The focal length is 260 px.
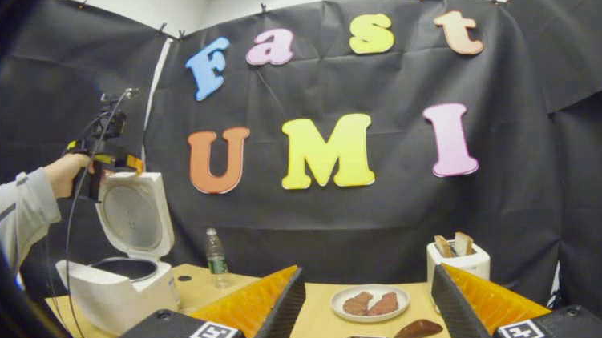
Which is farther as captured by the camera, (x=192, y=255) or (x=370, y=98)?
(x=192, y=255)

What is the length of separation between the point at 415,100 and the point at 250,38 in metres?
0.95

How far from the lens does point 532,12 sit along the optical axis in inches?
22.20

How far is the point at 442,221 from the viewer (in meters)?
0.85

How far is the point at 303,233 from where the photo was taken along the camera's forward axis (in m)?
1.00

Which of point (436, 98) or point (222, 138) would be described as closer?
point (436, 98)

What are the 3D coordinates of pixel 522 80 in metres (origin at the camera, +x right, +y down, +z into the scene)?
(0.912, -0.450, 0.726)

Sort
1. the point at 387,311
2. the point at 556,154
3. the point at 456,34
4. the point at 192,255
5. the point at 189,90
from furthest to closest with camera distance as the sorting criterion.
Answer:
the point at 189,90 → the point at 192,255 → the point at 456,34 → the point at 556,154 → the point at 387,311

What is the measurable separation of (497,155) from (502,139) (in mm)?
81

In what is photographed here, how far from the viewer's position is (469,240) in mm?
508

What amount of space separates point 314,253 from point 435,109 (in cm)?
81.9

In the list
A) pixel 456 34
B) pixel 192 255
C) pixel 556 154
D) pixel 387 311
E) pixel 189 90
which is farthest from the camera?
pixel 189 90

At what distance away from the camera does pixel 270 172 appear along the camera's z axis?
1.09 metres

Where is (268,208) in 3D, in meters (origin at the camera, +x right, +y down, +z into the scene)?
(-0.142, 0.186, 1.062)

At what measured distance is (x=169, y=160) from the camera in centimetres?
120.1

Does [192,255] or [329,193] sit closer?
[329,193]

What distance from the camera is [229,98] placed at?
1206mm

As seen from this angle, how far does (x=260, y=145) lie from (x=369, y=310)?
2.776 feet

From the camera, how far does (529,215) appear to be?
0.67 m

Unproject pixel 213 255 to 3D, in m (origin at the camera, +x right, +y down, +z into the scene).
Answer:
(-0.322, 0.336, 0.820)

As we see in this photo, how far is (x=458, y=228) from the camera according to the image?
2.744 ft

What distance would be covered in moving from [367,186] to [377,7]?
1.02 meters

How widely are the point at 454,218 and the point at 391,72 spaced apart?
0.75 meters
